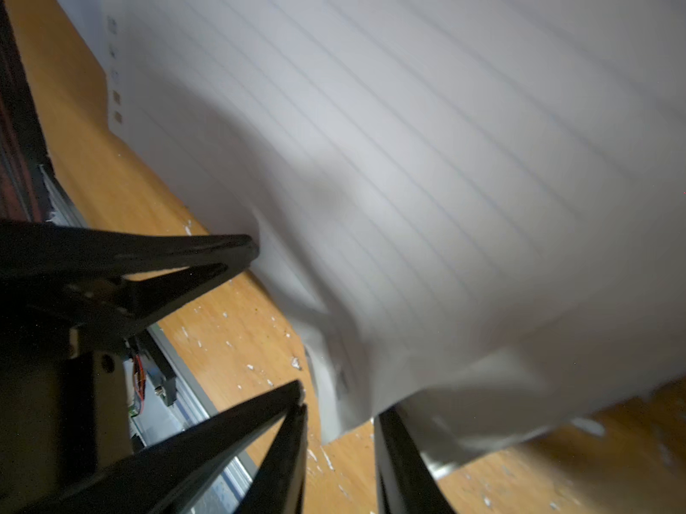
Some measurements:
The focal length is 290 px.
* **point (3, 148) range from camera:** 15.5 inches.
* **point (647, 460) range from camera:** 2.7 inches.
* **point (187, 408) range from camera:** 12.3 inches.
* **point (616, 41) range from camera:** 1.8 inches.
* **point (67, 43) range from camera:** 7.9 inches.
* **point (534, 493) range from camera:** 3.4 inches.
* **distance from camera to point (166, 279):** 4.4 inches.
